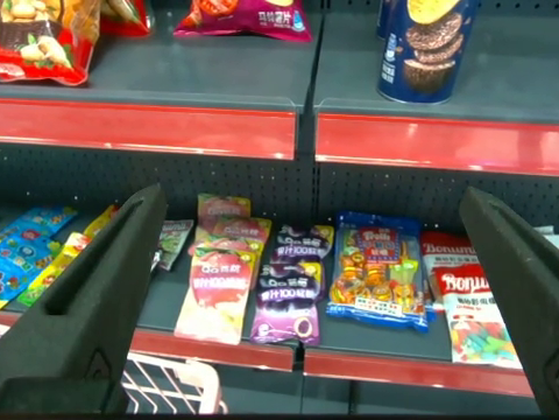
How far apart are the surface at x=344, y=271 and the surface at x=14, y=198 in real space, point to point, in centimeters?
Around 76.6cm.

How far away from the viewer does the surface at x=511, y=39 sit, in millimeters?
I'd estimate 443mm.

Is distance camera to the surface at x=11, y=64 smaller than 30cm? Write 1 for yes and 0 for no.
0

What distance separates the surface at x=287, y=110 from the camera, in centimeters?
Its depth is about 32.5cm.

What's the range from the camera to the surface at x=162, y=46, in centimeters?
Estimated at 44.9cm.

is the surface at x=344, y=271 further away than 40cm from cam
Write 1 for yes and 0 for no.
1

